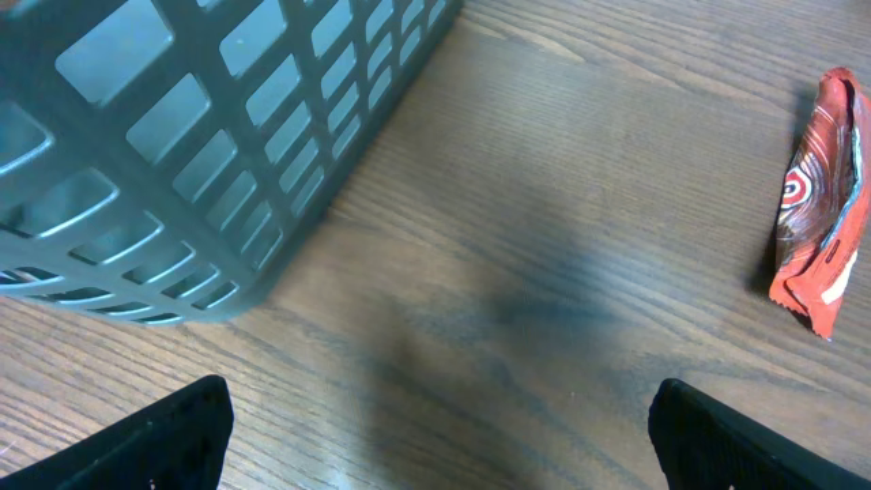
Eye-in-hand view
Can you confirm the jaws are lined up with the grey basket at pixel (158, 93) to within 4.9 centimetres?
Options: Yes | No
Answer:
No
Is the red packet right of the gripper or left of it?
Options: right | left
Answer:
right
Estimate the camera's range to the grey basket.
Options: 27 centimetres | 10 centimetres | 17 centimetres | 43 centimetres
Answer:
10 centimetres
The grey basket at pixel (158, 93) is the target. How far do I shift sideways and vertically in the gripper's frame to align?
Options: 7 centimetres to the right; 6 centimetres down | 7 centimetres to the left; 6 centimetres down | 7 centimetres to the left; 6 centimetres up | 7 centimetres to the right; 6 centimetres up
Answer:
7 centimetres to the left; 6 centimetres up
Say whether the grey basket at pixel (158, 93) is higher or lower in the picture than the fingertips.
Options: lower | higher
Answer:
higher
